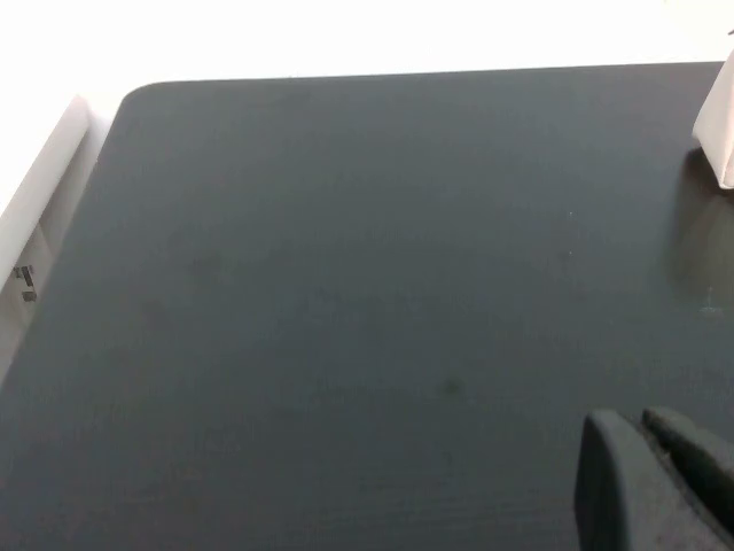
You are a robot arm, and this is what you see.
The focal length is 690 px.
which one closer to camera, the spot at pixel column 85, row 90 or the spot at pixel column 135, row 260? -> spot at pixel column 135, row 260
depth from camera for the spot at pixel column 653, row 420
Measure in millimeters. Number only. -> 106
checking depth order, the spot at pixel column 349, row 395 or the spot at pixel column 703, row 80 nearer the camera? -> spot at pixel column 349, row 395
